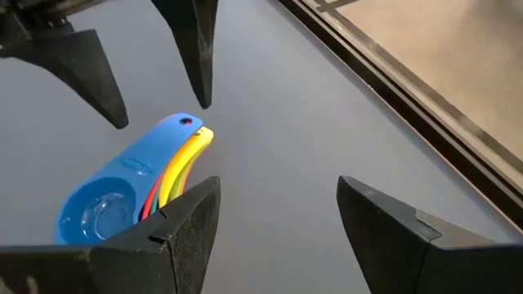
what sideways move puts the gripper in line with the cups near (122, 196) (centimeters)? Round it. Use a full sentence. Centering the tool tip on the cups near (122, 196) calls for a sideways translation of 10 centimeters to the left.
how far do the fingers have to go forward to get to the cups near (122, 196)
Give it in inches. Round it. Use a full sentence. Along the gripper's pointing direction, the cups near (122, 196) lies ahead of the fingertips by 2 inches.
